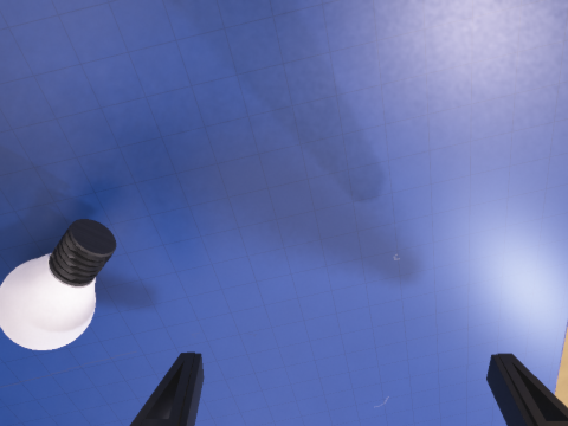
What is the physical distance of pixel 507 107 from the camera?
0.493ft

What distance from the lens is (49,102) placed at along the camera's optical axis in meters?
0.14

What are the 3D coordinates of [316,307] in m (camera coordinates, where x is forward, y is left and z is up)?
(0.191, -0.012, -0.034)

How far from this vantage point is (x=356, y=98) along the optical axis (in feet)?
0.47

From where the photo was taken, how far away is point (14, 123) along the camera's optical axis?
0.14m

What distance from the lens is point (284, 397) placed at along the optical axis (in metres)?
0.22

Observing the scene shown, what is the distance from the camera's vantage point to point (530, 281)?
0.20 meters

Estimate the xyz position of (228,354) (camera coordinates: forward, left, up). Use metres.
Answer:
(0.202, 0.021, -0.054)

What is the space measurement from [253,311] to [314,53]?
0.310ft

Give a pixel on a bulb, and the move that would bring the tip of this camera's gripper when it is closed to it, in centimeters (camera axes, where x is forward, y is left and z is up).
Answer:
[56, 289], offset (-1.8, 8.1, 2.6)

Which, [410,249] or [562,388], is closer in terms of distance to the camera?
[410,249]

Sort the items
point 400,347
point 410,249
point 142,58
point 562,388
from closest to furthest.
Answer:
point 142,58, point 410,249, point 400,347, point 562,388

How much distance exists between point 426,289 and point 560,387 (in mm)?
1710

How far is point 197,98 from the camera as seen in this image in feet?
0.46

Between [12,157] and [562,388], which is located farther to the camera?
[562,388]

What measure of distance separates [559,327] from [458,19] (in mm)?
139

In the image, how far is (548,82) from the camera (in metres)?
0.15

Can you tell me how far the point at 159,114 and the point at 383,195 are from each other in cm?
7.1
